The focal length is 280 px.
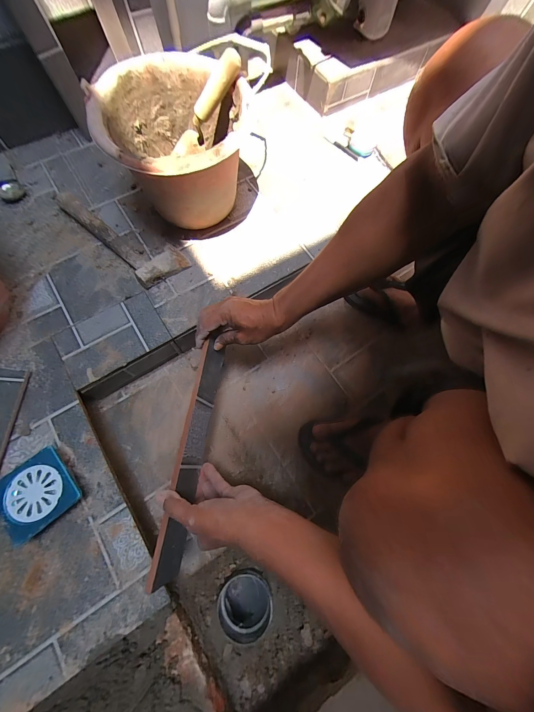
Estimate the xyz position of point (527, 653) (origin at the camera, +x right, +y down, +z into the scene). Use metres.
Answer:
(0.110, 0.126, 0.116)

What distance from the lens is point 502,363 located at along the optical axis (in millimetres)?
202

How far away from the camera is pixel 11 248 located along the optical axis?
1.958 ft

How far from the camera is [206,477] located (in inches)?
17.88

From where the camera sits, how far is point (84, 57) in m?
0.670

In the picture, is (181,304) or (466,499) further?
(181,304)

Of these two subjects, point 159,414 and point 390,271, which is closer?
point 390,271

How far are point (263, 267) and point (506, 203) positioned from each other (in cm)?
45.6

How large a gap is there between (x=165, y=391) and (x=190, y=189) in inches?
15.47

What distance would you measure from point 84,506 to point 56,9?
3.147ft

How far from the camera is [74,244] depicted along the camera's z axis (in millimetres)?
604

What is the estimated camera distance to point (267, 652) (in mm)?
473

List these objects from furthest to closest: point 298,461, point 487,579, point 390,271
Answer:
1. point 298,461
2. point 390,271
3. point 487,579

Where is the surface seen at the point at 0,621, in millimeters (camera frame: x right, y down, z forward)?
(-382, 381, 396)

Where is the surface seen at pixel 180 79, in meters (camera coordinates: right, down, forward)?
(-0.173, -0.550, 0.549)

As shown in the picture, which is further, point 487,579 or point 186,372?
point 186,372

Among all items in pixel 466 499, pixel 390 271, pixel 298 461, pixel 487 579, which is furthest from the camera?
pixel 298 461

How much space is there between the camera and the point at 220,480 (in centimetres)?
43.7

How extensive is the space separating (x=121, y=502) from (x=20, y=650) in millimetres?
215

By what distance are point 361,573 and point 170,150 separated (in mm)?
813

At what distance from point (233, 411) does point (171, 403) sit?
0.131m

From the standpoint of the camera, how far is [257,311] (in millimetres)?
429

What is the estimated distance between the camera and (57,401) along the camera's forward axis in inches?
19.53
